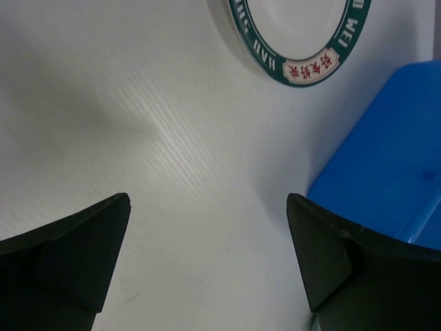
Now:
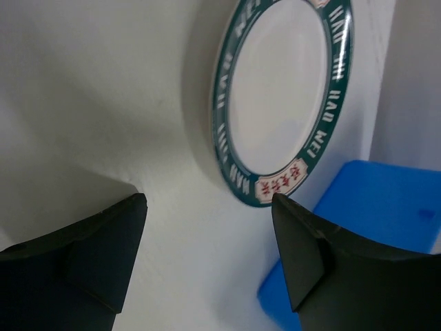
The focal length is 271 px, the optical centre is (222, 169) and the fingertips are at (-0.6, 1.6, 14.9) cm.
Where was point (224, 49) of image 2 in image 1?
out of view
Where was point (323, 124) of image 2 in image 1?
[353, 11]
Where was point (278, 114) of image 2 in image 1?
out of view
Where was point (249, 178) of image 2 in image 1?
[274, 58]
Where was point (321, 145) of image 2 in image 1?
[353, 33]
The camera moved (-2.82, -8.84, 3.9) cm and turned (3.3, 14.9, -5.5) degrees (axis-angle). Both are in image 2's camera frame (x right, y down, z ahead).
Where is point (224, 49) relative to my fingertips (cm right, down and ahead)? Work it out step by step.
Same point in image 1: out of view, so can't triangulate
Depth by eye: about 14.3 cm
Right of the camera = (x - centre x) * depth / focal length = (224 - 222) * 14.3 / 271 = 0.1 cm
Down from the camera = (y - centre y) * depth / focal length = (49 - 169) * 14.3 / 271 = -6.3 cm
From the fingertips = (right, down, depth) - fingertips = (0.1, -6.3, 14.3) - (-0.6, 1.6, 14.9) = (0.7, -7.9, -0.6) cm
Between the fingers? no
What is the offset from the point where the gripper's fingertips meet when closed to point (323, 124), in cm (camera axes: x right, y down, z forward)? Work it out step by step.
Same point in image 1: (353, 11)
Lens distortion: small
With the camera's turn undone = (353, 11) rotated by (-3.3, -14.9, 5.5) degrees = (284, 52)
Disparity in y = 52 - 124 = -72 px
Pixels from centre = 52 - 169 = -117 px
Depth = (focal length * move down - pixels from centre * move ahead) / disparity = (271 * (-8.84) - (-117) * 3.9) / (-72) = (-2395.64 - (-456.3)) / (-72) = -1939.34 / (-72) = 26.9 cm
Right of the camera = (x - centre x) * depth / focal length = (323 - 222) * 26.9 / 271 = 10.0 cm
Down from the camera = (y - centre y) * depth / focal length = (124 - 169) * 26.9 / 271 = -4.5 cm
From the fingertips = (right, down, depth) - fingertips = (10.0, -4.5, 26.9) - (-0.6, 1.6, 14.9) = (10.6, -6.1, 12.0) cm
Between the fingers? no
